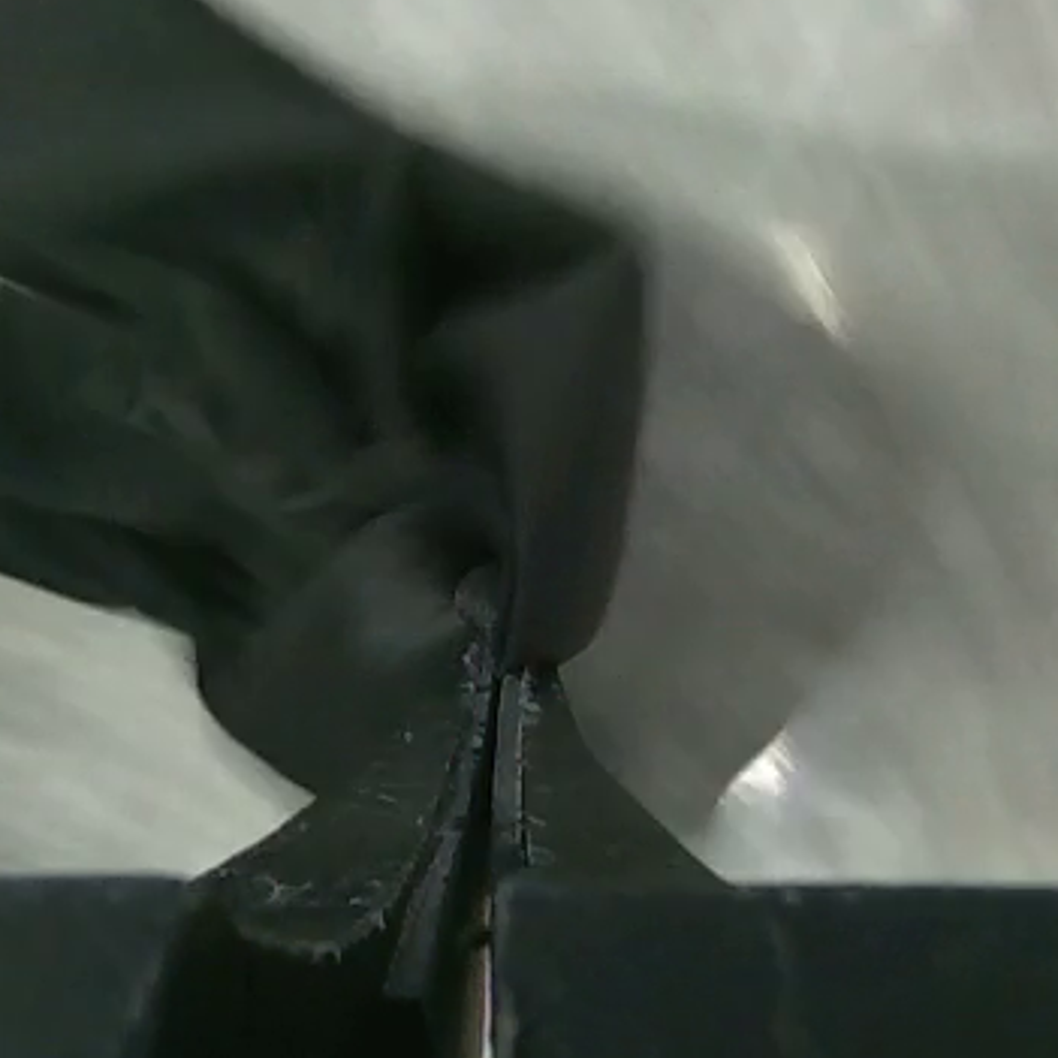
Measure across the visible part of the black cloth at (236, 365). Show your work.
True size ≈ 20.0 cm
Endpoints: (99, 602), (379, 120)
Size in pixels = √((379 − 99)² + (602 − 120)²) = 557 px
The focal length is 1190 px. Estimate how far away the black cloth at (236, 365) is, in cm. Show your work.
Distance = focal length × true size ÷ size in pixels = 1190 × 20.0 ÷ 557 = 42.7 cm
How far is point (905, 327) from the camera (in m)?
0.315
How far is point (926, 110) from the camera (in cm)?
30.9
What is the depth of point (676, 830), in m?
0.350
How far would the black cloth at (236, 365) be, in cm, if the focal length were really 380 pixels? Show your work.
Distance = focal length × true size ÷ size in pixels = 380 × 20.0 ÷ 557 = 13.6 cm
